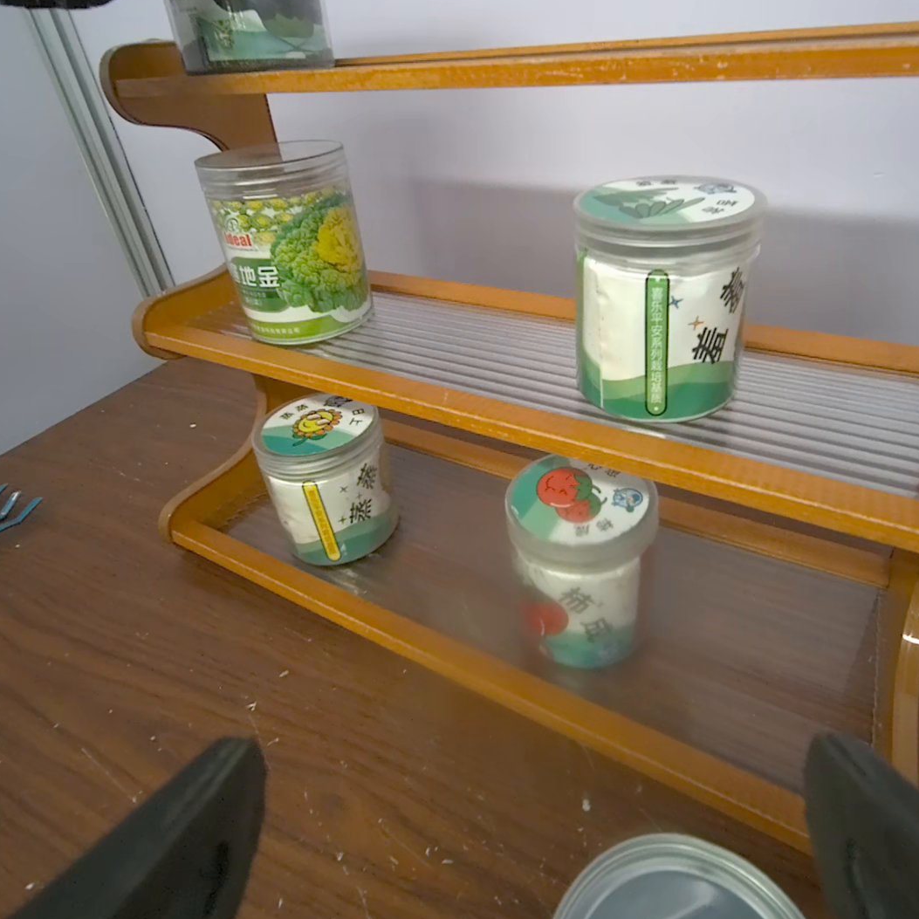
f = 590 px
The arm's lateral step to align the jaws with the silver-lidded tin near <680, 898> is 4.6 centimetres right.
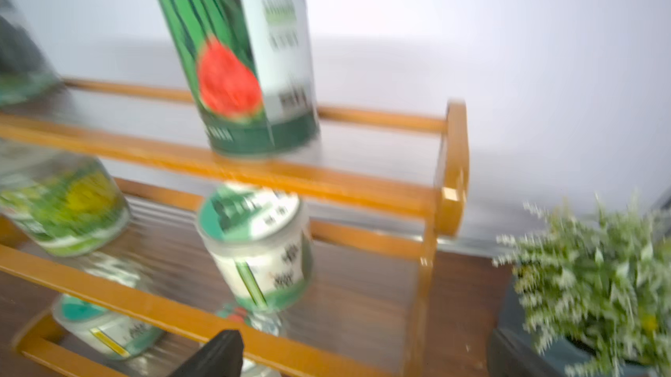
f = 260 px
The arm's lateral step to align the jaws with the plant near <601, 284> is 20.6 centimetres right.
